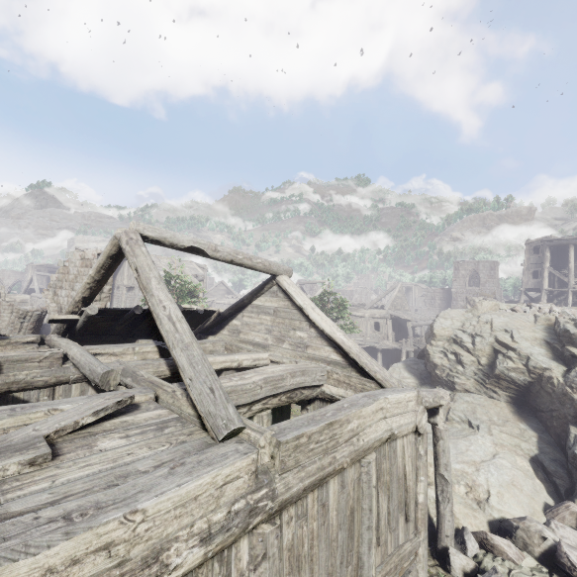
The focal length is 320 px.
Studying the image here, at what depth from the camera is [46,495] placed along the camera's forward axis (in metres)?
2.74

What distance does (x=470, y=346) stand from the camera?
49.8 ft

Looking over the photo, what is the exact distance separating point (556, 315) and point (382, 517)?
14266mm

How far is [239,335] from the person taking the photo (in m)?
11.1

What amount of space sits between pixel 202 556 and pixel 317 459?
185cm

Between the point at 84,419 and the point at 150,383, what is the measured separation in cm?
194

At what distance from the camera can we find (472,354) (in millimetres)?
15063

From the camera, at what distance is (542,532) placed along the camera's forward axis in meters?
8.15

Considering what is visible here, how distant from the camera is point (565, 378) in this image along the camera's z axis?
11824 mm

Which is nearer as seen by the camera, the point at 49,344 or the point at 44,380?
the point at 44,380

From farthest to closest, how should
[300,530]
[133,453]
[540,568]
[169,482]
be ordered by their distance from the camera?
[540,568] → [300,530] → [133,453] → [169,482]

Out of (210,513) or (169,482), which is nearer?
(169,482)

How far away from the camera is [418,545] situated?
22.9ft

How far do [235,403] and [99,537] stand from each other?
3.82m

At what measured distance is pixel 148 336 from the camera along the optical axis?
1155cm

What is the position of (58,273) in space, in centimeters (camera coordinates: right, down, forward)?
(-923, -59, 1256)

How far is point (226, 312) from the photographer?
11477 mm

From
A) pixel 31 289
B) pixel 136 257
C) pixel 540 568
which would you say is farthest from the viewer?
pixel 31 289

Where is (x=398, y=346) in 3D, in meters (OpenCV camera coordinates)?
(10.40, 5.56, 30.47)

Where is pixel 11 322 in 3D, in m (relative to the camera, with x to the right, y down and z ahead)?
(-11.99, 1.46, 13.55)

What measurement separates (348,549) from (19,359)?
763 centimetres

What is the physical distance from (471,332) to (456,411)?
384 centimetres

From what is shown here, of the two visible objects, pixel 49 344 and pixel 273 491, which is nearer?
pixel 273 491
